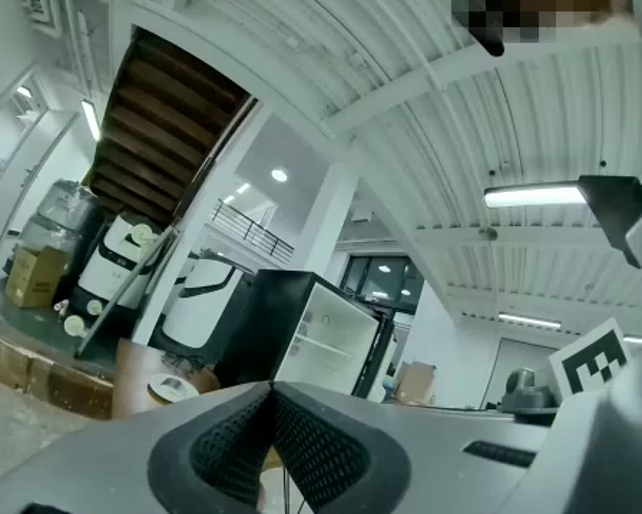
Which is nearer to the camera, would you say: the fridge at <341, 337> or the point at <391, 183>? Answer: the fridge at <341, 337>
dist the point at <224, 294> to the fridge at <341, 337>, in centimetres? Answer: 160.5cm
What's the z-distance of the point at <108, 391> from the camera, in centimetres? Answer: 94.1cm
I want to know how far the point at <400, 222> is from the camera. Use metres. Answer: 3.840m
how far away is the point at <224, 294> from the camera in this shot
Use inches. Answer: 86.6in
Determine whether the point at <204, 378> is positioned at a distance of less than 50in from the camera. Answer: yes
